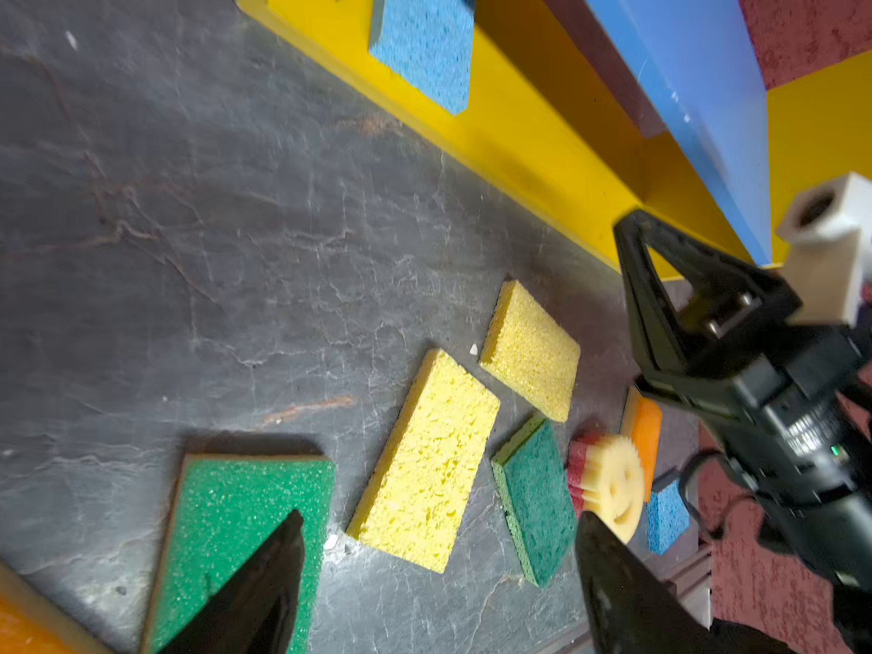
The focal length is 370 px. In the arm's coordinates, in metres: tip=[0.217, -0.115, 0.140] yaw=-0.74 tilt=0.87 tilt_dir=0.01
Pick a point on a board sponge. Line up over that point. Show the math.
Board sponge: at (416, 494)
Spot straight below the gripper: (271, 446)
Offset right in the image ≈ 0.085 m
Offset up in the image ≈ -0.039 m
Image right, in the arm's axes = (cos(yaw), sin(yaw)) = (cos(-0.74), sin(-0.74)) = (0.738, -0.674)
Image up, in the arm's axes = (-sin(yaw), cos(yaw)) = (0.674, 0.738)
Move = offset right · image right + offset up · image up = 0.085 · (0.738, -0.674) + (-0.039) · (0.674, 0.738) = (0.036, -0.086) m
New position = tip + move = (0.217, -0.115) + (0.036, -0.086) = (0.253, -0.201) m
Length of the move = √(0.036² + (-0.086)²) = 0.093 m
Lined up already (within 0.02 m)? 0.093 ≥ 0.02, so no
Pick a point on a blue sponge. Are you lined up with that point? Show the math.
Blue sponge: at (419, 30)
Spot straight below the gripper: (271, 446)
Offset right in the image ≈ 0.076 m
Offset up in the image ≈ 0.243 m
Image right, in the arm's axes = (cos(yaw), sin(yaw)) = (cos(-0.74), sin(-0.74)) = (0.738, -0.674)
Image up, in the arm's axes = (-sin(yaw), cos(yaw)) = (0.674, 0.738)
Move = offset right · image right + offset up · image up = 0.076 · (0.738, -0.674) + 0.243 · (0.674, 0.738) = (0.220, 0.128) m
New position = tip + move = (0.217, -0.115) + (0.220, 0.128) = (0.437, 0.013) m
Length of the move = √(0.220² + 0.128²) = 0.255 m
Lined up (within 0.02 m)? 0.255 ≥ 0.02, so no
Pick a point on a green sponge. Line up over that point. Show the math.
Green sponge: at (525, 464)
Spot straight below the gripper: (271, 446)
Offset right in the image ≈ 0.195 m
Offset up in the image ≈ -0.040 m
Image right, in the arm's axes = (cos(yaw), sin(yaw)) = (cos(-0.74), sin(-0.74)) = (0.738, -0.674)
Image up, in the arm's axes = (-sin(yaw), cos(yaw)) = (0.674, 0.738)
Move = offset right · image right + offset up · image up = 0.195 · (0.738, -0.674) + (-0.040) · (0.674, 0.738) = (0.117, -0.161) m
New position = tip + move = (0.217, -0.115) + (0.117, -0.161) = (0.334, -0.276) m
Length of the move = √(0.117² + (-0.161)²) = 0.199 m
Lined up already (within 0.02 m)? 0.199 ≥ 0.02, so no
